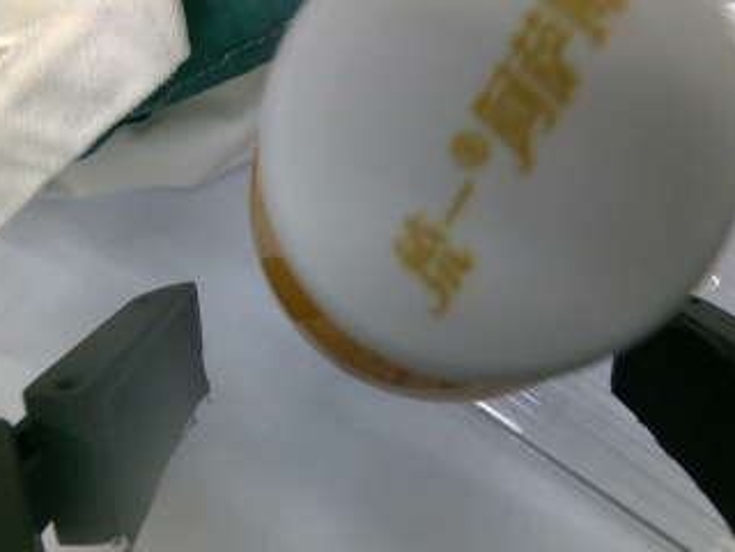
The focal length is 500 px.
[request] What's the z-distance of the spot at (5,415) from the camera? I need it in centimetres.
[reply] 22.3
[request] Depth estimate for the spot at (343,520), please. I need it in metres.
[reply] 0.213
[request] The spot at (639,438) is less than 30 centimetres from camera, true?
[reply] Yep.
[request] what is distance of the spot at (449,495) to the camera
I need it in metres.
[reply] 0.208
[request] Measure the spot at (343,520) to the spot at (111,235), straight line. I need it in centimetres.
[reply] 15.7
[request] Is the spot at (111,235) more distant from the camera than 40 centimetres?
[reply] Nope.
